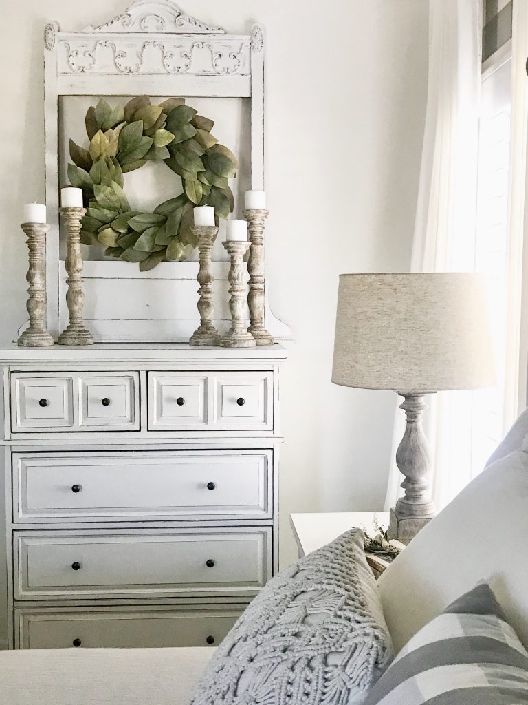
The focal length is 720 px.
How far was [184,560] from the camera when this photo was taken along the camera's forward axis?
92.9 inches

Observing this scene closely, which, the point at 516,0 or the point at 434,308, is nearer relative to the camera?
the point at 434,308

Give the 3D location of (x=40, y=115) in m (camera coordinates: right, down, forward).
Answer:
(-0.84, -0.89, 2.73)

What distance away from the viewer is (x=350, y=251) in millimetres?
2824

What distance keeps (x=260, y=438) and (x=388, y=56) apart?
5.06 feet

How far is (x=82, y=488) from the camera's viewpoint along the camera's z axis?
91.8 inches

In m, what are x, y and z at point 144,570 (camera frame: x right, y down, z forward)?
(-0.39, 0.71, 2.35)

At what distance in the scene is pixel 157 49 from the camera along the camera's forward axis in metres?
2.71

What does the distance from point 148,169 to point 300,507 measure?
144 cm

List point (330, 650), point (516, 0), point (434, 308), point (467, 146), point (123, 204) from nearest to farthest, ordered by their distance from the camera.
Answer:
point (330, 650)
point (434, 308)
point (516, 0)
point (467, 146)
point (123, 204)

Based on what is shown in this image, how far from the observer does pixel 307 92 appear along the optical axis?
277 cm

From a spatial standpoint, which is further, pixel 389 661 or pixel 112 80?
pixel 112 80

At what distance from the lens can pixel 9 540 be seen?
2.33 metres

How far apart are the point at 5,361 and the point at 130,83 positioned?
1.17m

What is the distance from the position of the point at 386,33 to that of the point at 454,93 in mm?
595

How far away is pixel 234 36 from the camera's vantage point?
2707 millimetres

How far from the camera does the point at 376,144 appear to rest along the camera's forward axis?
2795 mm

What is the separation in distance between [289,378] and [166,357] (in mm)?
679

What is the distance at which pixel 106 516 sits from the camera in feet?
7.66

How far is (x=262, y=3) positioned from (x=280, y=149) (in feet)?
1.79

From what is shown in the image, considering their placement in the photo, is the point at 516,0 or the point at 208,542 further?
the point at 208,542

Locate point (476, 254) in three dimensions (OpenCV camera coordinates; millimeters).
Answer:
(680, -313, 2312)

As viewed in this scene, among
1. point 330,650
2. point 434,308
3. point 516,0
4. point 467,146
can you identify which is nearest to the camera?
point 330,650
